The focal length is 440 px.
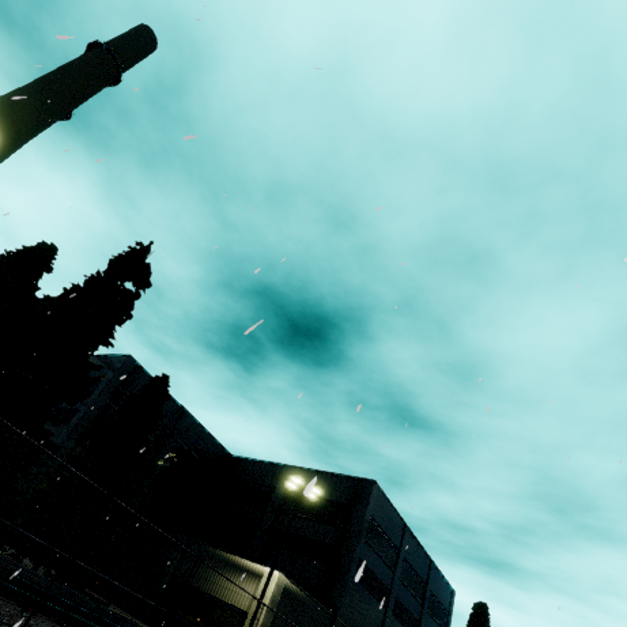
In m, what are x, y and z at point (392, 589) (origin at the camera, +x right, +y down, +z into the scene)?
(6.32, 23.26, 36.62)

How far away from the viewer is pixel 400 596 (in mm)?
38324

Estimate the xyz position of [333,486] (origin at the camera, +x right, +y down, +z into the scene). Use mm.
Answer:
(1488, 14884, 36851)

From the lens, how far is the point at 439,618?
46006mm

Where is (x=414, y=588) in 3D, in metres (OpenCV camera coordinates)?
(9.08, 25.89, 41.16)

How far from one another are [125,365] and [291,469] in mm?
17576

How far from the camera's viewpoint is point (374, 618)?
112ft

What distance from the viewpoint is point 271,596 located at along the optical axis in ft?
78.7

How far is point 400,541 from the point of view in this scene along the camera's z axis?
39.1 metres

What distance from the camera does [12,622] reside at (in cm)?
595

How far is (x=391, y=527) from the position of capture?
3781 cm

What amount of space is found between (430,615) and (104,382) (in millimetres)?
38511

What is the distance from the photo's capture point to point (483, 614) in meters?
62.1

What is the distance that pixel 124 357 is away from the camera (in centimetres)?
3517
